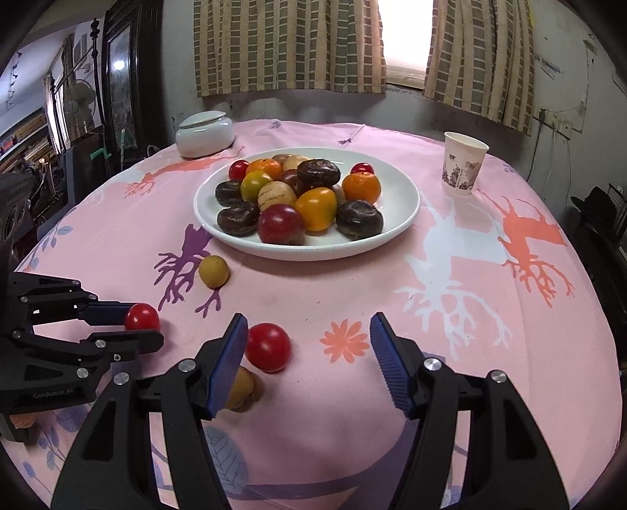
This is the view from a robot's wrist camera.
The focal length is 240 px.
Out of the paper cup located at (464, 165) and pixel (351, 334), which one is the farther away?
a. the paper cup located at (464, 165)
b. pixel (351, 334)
a.
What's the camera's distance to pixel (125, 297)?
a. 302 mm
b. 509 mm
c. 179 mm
c.
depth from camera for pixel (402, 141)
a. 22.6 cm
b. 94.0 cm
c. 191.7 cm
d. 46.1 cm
d.
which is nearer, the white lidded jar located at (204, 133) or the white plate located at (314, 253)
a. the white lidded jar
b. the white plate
b.
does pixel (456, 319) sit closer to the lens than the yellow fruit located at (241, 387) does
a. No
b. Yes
a.
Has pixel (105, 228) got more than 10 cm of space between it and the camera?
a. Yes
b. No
a.
